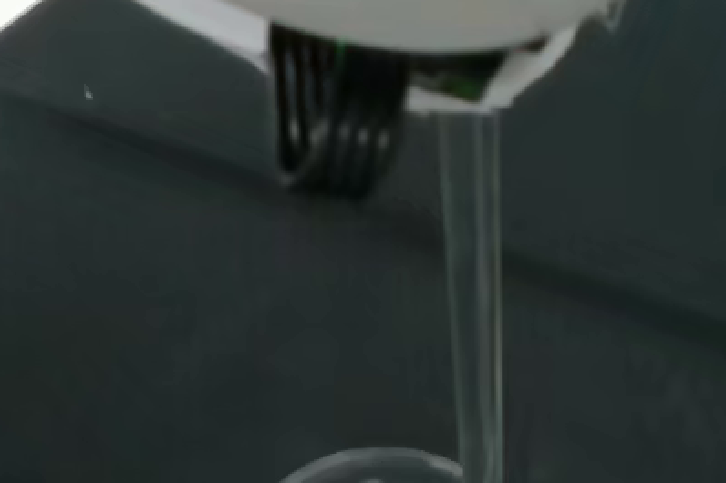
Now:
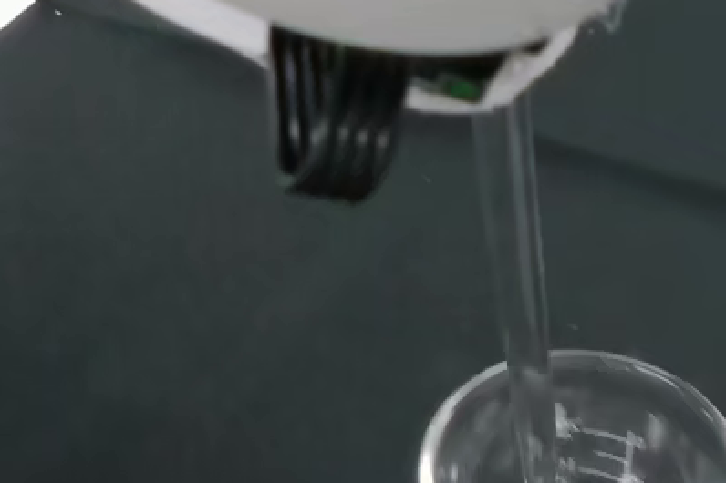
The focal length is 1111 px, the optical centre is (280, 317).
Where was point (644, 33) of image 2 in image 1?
[517, 120]
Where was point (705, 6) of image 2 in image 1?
[574, 95]
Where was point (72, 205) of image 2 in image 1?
out of view
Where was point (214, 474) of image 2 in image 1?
out of view
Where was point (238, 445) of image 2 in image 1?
out of view
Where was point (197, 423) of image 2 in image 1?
out of view
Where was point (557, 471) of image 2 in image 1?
out of view
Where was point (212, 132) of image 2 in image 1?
[100, 208]
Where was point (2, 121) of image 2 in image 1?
out of view
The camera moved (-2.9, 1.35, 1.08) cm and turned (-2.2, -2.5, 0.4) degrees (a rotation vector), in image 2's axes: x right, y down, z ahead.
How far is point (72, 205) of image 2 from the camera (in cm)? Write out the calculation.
Match in image 1: out of view, so can't triangulate
Depth ≈ 46.9 cm
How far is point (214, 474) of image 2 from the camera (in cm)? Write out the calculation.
Match in image 1: out of view, so can't triangulate
Depth ≈ 36.6 cm
